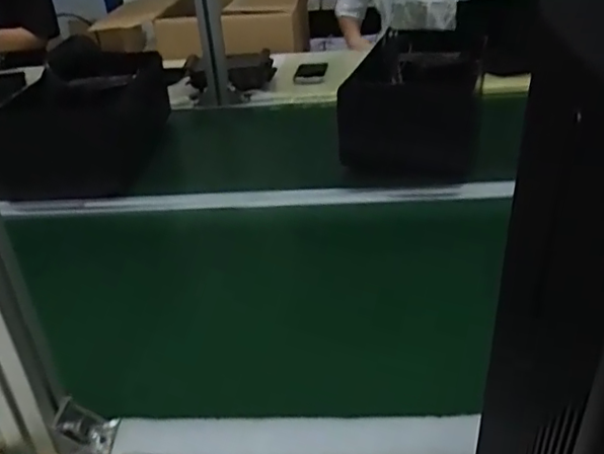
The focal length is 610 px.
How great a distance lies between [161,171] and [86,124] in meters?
0.264

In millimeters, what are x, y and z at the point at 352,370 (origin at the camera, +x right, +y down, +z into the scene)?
(57, 164, 697)

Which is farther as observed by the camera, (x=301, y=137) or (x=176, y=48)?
(x=176, y=48)

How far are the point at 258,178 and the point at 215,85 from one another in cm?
21.6

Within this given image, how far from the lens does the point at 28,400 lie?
48.0 cm

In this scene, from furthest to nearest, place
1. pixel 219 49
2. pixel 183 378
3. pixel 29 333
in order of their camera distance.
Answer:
pixel 219 49, pixel 183 378, pixel 29 333

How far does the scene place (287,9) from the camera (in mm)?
1614

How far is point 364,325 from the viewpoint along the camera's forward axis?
0.716 m

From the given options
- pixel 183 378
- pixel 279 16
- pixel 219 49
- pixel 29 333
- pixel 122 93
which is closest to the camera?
pixel 29 333

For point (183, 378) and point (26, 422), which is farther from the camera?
point (183, 378)

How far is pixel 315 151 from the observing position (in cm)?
131.3

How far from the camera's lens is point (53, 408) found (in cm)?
49.4

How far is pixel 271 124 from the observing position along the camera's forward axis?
4.210 ft

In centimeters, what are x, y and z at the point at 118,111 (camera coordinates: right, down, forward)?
(-30.2, -18.9, 99.9)

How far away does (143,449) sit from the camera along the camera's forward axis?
50.5cm

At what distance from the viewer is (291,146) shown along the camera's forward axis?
130.3 cm

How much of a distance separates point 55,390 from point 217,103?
0.841m

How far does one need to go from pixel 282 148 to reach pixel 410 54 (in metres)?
0.376

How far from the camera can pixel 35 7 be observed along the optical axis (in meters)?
1.677

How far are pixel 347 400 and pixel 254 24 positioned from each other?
3.911 feet

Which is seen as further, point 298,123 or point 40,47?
point 40,47

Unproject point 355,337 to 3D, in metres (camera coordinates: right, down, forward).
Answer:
(0.062, 0.129, 0.710)

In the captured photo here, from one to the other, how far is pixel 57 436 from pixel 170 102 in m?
0.848
